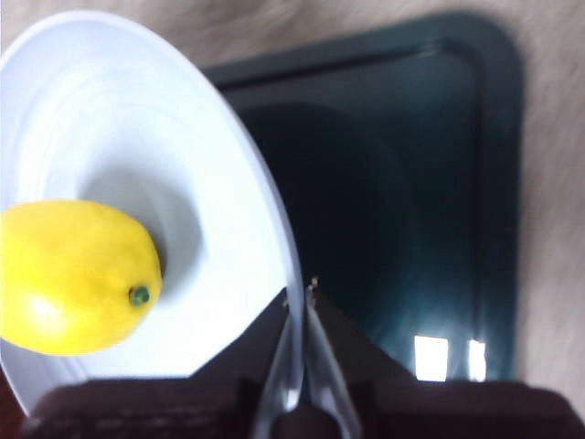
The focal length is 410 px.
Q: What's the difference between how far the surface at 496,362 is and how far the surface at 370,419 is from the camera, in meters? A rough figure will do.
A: 0.08
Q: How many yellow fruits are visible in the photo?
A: There is one yellow fruit.
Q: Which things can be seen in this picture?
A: A lemon, a white dish, a dark tray and the dark jaws of a gripper are in view.
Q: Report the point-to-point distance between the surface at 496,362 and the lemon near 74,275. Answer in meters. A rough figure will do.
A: 0.15
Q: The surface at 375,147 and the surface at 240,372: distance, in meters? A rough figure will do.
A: 0.11
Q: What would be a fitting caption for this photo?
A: A gripper holds the rim of a white dish with a yellow lemon in it, above a dark tray.
